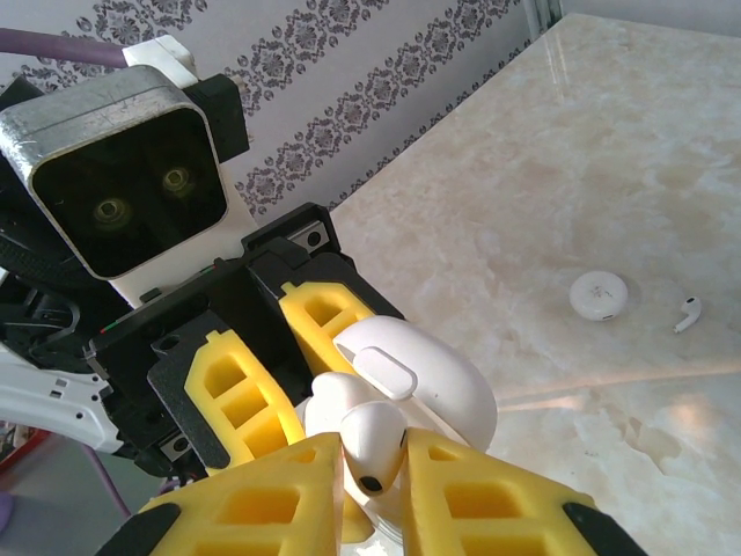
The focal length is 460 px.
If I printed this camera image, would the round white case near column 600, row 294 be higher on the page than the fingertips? Yes.
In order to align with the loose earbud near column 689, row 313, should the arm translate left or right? Looks like right.
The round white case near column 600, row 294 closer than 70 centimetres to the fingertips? yes
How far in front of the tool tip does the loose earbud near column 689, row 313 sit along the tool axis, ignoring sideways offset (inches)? 10.4 inches or so.
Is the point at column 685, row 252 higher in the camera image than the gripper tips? Yes.
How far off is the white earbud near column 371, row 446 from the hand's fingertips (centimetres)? About 1.1 centimetres straight-line.
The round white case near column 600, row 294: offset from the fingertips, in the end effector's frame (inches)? You'd move 8.3 inches right, 4.6 inches down and 11.8 inches forward.
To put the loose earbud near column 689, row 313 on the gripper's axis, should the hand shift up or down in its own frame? In the gripper frame, the vertical direction toward the loose earbud near column 689, row 313 is down.
